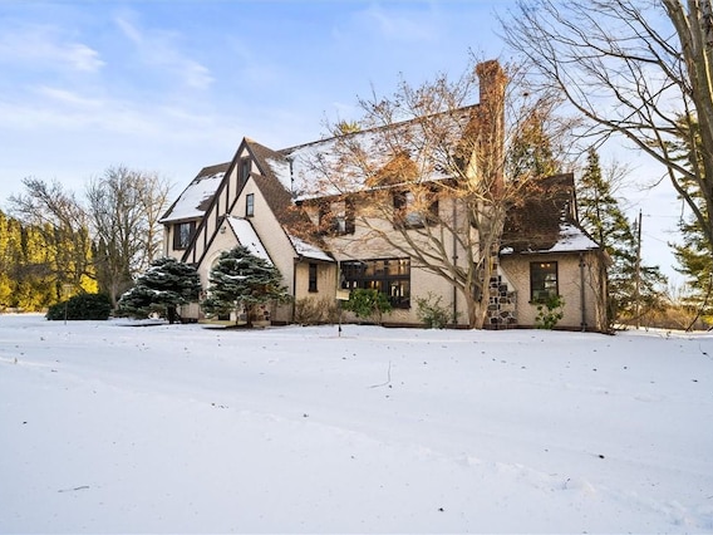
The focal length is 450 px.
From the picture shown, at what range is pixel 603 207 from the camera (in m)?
24.6

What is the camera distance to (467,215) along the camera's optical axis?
15189 mm

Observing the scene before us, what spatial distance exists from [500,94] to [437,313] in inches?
307

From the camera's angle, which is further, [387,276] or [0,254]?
[0,254]

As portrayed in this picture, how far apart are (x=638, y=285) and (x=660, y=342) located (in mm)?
14356

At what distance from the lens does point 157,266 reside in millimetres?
19691

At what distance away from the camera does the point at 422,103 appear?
1357 cm

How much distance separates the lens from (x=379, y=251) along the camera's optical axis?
64.2ft

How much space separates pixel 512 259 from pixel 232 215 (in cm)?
1263

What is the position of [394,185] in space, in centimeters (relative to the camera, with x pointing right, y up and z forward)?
(130, 279, 1528)

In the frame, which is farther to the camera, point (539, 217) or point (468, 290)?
point (539, 217)

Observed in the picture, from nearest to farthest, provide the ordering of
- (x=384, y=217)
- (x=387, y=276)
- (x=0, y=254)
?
(x=384, y=217) < (x=387, y=276) < (x=0, y=254)

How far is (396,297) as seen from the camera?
63.7ft

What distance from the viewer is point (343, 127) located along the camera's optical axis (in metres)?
15.9

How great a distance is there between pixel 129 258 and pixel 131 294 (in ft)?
40.3

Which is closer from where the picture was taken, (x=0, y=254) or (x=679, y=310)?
(x=679, y=310)

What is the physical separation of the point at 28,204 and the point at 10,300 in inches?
409

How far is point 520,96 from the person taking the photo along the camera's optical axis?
1332cm

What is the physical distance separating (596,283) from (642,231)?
31.7ft

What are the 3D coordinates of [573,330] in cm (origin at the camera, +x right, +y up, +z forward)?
(785, -230, 1625)

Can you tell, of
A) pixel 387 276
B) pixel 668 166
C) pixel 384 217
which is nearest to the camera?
pixel 668 166

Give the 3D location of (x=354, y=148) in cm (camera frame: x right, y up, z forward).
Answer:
(-6, 391, 1483)

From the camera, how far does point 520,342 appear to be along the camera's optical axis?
35.7 feet
